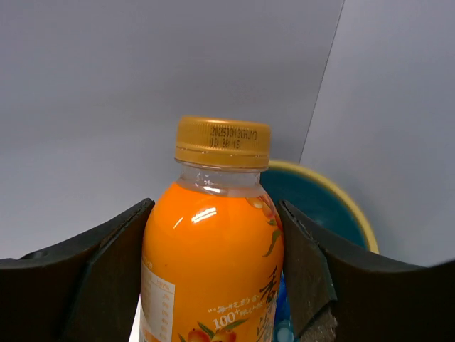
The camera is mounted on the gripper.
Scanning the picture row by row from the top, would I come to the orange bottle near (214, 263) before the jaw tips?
no
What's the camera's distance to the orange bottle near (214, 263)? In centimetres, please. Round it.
10
